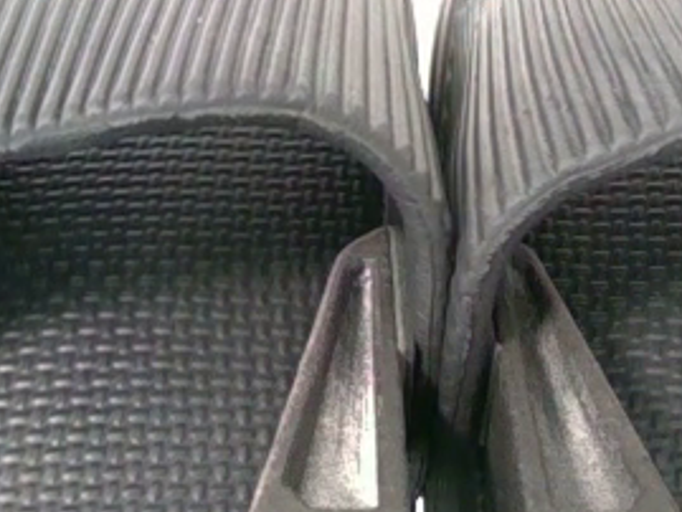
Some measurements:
1. How much distance separates the camera from the black slippers at pixel (77, 353)?
Roughly 11.2 centimeters.
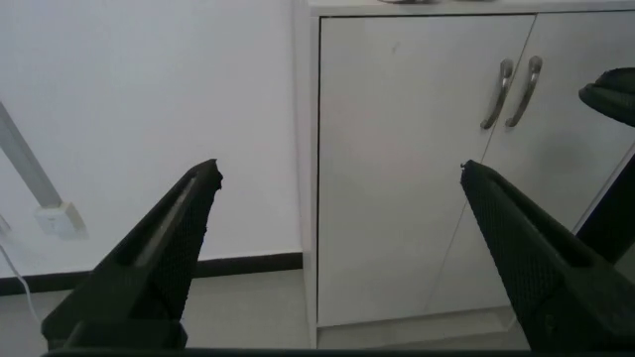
2. How much distance separates the camera from the handles at pixel (528, 90)?
Roughly 35.9 centimeters.
